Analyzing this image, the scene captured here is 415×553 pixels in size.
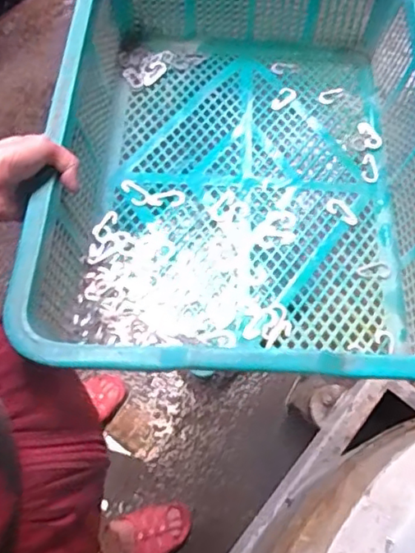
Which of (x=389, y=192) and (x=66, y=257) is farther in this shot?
(x=389, y=192)

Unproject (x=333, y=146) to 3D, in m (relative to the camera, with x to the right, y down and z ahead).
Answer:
(0.149, -0.155, 0.653)

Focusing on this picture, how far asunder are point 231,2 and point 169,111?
0.16 m

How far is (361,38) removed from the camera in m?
0.69

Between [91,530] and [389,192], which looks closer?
[91,530]

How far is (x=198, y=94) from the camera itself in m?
0.67

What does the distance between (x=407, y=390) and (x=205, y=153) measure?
1.996 feet

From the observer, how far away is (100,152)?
2.116ft

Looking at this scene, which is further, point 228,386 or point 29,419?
point 228,386

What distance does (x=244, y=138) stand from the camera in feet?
2.15

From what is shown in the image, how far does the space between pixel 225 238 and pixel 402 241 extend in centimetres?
18.5

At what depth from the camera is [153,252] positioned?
23.54 inches

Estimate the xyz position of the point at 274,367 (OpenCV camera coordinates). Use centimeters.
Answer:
(5.0, 6.5, 42.3)

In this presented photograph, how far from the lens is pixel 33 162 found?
473 millimetres

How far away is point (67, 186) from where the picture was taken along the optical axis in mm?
501

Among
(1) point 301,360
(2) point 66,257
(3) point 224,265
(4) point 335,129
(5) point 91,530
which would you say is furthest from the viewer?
(4) point 335,129

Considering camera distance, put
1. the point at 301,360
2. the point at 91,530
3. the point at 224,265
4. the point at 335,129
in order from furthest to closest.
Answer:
the point at 335,129, the point at 224,265, the point at 91,530, the point at 301,360

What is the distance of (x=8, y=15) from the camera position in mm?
1872

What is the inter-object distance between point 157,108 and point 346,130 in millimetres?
229

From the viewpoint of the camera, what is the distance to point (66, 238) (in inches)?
20.82

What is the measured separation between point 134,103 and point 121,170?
0.304 feet

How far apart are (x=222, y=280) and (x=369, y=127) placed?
0.27 meters

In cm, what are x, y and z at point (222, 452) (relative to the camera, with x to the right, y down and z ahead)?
(3.7, 39.6, 135.9)
